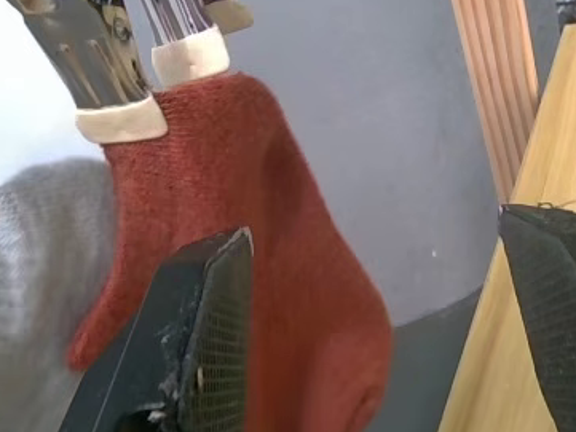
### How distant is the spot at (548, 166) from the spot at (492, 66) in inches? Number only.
3.7

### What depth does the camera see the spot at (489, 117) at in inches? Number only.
16.7

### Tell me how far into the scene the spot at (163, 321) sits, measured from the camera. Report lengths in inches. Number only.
2.9

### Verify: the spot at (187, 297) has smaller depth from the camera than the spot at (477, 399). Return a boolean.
True

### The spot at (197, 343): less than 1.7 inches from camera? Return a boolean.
False

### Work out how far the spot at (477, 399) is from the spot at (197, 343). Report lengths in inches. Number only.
8.6

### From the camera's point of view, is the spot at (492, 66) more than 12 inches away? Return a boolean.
True

